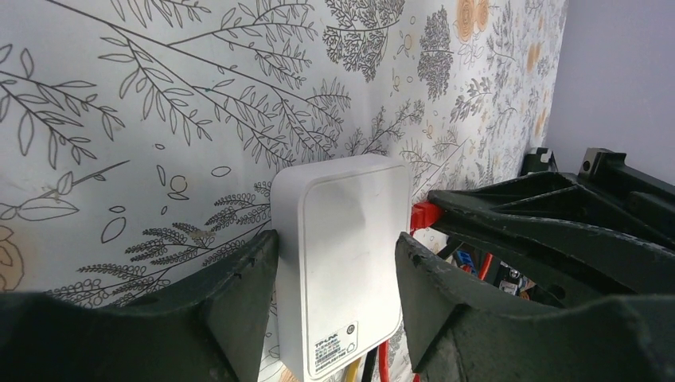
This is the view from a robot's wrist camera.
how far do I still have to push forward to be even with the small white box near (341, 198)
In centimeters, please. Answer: 0.9 centimetres.
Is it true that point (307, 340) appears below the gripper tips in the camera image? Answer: Yes.
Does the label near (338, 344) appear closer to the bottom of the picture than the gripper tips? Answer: Yes.
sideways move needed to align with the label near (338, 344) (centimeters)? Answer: 0.2 centimetres right.
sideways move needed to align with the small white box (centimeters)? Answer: 0.3 centimetres right.
